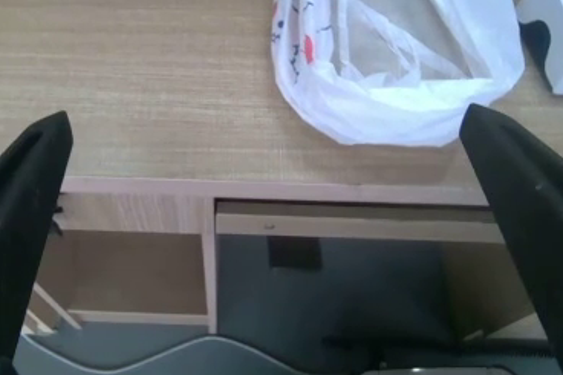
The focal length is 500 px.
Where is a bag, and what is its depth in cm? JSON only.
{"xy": [392, 16], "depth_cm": 50.1}
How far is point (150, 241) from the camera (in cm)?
100.5
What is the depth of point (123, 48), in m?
0.477
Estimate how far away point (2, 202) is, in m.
0.096
